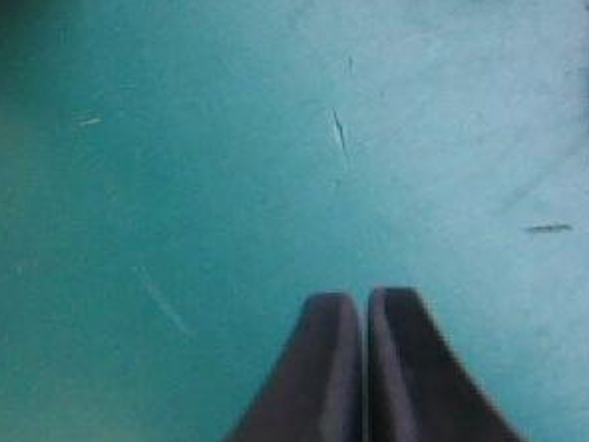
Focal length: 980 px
In three-dimensional space, how far apart are point (408, 229) and point (367, 233)?
Answer: 0.009 metres
depth of point (196, 227)
Answer: 0.229 metres
Estimate depth: point (84, 355).
Answer: 0.227 metres
Going by depth from the camera, is point (329, 375) the nearer one relative to point (287, 26)? Return a boolean.
Answer: true
How far is it from point (196, 227) over to point (287, 26)?
Answer: 0.053 metres
Where along the depth axis is point (72, 146), counting from the camera?
Answer: 0.237 metres
How far is point (367, 233) from where the picture was taken?
Answer: 0.223 metres
